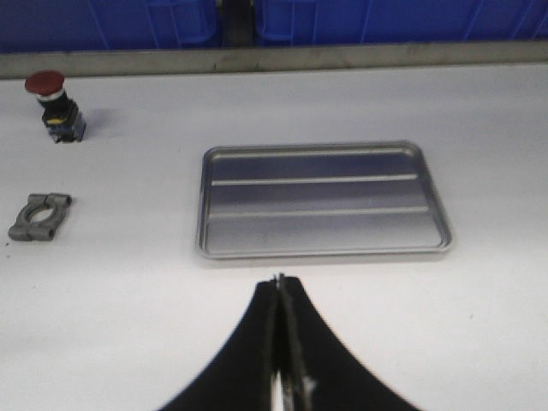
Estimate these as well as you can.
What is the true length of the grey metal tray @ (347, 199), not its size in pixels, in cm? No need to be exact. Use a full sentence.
Tip to tip, the grey metal tray @ (347, 199) measures about 24 centimetres.
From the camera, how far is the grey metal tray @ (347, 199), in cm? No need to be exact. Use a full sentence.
The grey metal tray @ (347, 199) appears at a camera distance of 42 centimetres.
